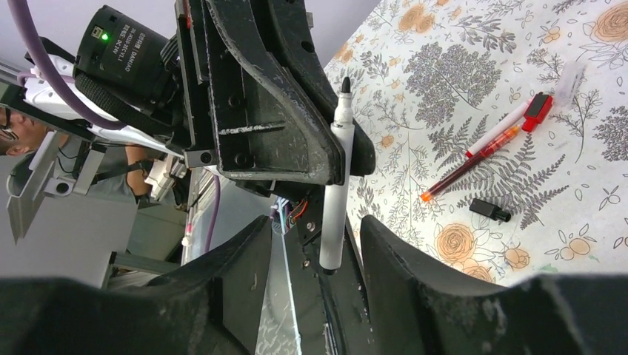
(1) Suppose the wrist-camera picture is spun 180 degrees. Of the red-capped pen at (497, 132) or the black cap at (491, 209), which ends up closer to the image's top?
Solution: the black cap
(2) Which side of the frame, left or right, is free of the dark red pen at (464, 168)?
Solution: left
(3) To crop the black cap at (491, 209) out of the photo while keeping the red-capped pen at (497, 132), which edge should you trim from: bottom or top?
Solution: bottom
